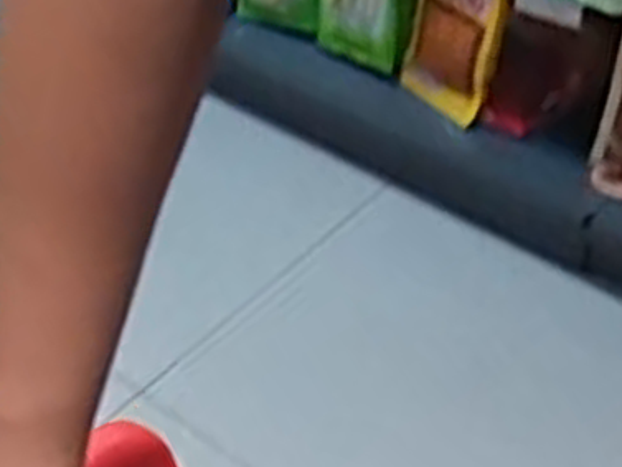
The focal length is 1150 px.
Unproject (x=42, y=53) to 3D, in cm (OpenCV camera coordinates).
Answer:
(-7.9, -5.3, 33.1)

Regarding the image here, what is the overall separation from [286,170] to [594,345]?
583mm

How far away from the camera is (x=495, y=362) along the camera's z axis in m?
1.86

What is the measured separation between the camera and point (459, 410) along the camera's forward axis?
181.5 cm

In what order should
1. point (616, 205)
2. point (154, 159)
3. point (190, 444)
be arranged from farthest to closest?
point (616, 205) → point (190, 444) → point (154, 159)

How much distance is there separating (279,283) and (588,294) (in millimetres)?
492

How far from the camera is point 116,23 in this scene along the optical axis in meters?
0.33

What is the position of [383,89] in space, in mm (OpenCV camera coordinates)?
(130, -261, 2111)

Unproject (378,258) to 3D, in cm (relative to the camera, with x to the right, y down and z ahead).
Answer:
(11.3, 4.1, 198.3)

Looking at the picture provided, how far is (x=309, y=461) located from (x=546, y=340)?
0.42 metres

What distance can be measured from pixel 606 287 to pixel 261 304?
0.55 metres

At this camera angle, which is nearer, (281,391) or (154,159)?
(154,159)

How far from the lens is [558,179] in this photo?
6.574 ft

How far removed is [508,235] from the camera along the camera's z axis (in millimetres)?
1995

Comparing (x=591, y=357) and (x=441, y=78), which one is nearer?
(x=591, y=357)

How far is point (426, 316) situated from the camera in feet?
6.34

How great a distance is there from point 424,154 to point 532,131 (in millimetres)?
187

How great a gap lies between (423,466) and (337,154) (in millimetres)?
588

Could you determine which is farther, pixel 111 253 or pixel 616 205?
pixel 616 205

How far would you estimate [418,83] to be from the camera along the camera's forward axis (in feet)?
6.80

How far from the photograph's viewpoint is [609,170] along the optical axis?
1937 mm

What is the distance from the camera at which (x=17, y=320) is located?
39.1 cm

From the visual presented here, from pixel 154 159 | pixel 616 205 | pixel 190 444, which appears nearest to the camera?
pixel 154 159
